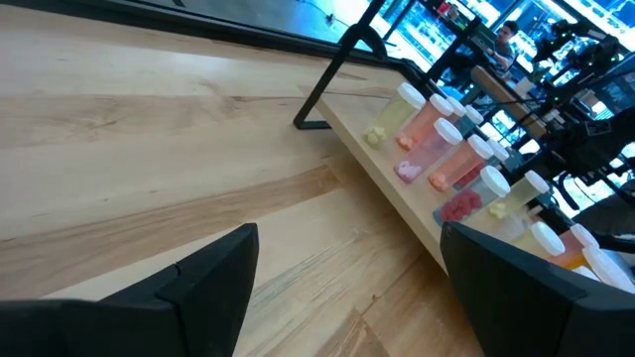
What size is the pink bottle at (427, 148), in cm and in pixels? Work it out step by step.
Physical size: about 6.3 cm
Edges: (397, 173), (454, 127)
Size in the image = sqrt((454 - 397)^2 + (173 - 127)^2) = 73 px
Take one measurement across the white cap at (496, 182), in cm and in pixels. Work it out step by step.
Physical size: about 2.6 cm
Edges: (482, 168), (507, 193)
Size in the image = sqrt((507 - 482)^2 + (193 - 168)^2) = 35 px
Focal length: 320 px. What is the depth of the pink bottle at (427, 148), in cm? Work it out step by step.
Distance = focal length * physical size / size in the image = 320 * 6.3 / 73 = 27.6 cm
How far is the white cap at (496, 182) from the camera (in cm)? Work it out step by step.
Distance = focal length * physical size / size in the image = 320 * 2.6 / 35 = 23.8 cm
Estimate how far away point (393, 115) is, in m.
0.291
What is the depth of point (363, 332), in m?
0.221
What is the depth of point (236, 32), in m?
0.373
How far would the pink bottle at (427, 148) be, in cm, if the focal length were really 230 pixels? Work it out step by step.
Distance = focal length * physical size / size in the image = 230 * 6.3 / 73 = 19.8 cm
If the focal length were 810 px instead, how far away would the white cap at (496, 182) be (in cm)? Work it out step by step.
Distance = focal length * physical size / size in the image = 810 * 2.6 / 35 = 60.2 cm
